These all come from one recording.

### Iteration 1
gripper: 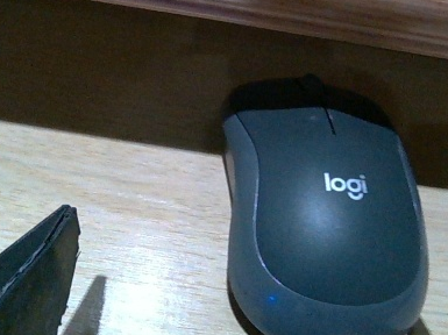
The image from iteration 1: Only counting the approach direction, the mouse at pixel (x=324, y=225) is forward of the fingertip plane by 1.3 cm.
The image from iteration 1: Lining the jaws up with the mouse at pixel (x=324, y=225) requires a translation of 1.7 cm to the right and 1.3 cm down.

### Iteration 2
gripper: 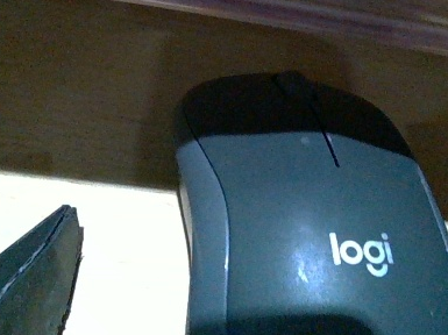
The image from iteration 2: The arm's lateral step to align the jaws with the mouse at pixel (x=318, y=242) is 1.0 cm to the right.
